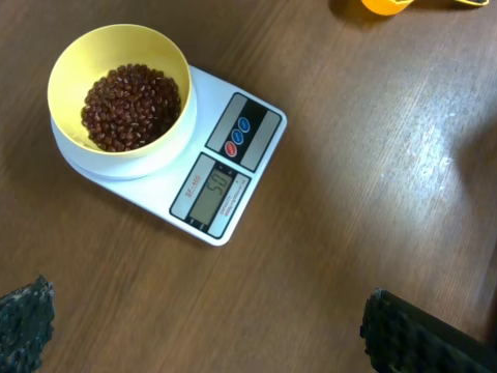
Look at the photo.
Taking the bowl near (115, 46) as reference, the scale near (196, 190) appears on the right side in the photo.
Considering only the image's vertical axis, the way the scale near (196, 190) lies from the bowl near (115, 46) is down.
